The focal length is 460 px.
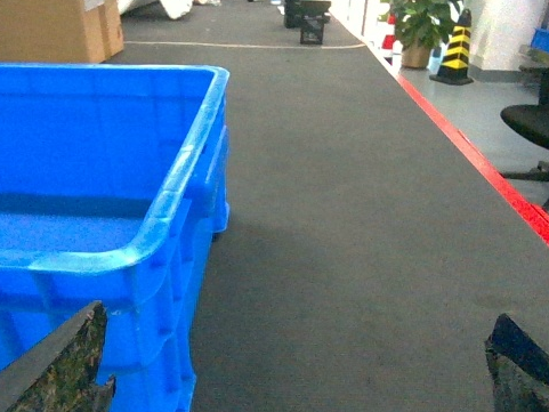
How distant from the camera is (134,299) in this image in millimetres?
205

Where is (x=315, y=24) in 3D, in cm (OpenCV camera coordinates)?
(12.6, -56.9, 145.4)

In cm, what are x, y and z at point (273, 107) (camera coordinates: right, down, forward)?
(-0.4, -19.5, 91.5)

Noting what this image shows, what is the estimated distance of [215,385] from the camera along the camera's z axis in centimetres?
33.6

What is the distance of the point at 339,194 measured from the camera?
2.007ft

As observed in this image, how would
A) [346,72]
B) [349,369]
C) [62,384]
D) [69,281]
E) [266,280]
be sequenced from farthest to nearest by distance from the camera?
[346,72]
[266,280]
[349,369]
[69,281]
[62,384]

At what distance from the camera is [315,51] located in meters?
1.364

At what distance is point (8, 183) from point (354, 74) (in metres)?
0.853

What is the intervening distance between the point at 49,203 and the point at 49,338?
0.480 meters

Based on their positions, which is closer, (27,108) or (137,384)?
(137,384)

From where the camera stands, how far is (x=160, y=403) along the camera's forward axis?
10.38 inches

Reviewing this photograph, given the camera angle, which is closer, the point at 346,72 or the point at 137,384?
the point at 137,384

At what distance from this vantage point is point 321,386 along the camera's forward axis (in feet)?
1.121

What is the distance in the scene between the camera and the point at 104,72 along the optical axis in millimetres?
449

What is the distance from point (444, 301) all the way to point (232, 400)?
8.70 inches

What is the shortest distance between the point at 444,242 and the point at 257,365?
274mm

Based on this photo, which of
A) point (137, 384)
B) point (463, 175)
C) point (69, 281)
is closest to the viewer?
point (69, 281)

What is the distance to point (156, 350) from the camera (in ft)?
0.808

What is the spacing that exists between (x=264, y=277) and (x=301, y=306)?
0.051m

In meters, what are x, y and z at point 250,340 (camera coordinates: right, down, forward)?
(-0.020, 0.111, 0.376)

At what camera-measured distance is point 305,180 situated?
643 millimetres

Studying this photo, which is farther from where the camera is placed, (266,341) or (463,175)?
(463,175)

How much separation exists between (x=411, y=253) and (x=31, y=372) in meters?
0.465
